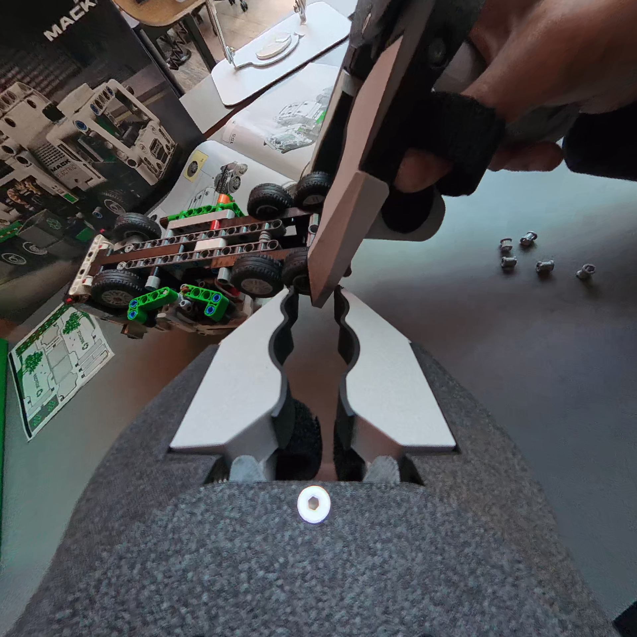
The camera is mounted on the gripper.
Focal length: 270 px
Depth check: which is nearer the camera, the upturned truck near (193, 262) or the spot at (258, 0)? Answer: In the comparison between the upturned truck near (193, 262) and the spot at (258, 0), the closer to the camera is the upturned truck near (193, 262).
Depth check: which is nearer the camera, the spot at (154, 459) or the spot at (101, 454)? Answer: In the comparison between the spot at (154, 459) and the spot at (101, 454), the closer to the camera is the spot at (154, 459).
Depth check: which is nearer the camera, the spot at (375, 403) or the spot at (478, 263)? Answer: In the comparison between the spot at (375, 403) and the spot at (478, 263), the closer to the camera is the spot at (375, 403).
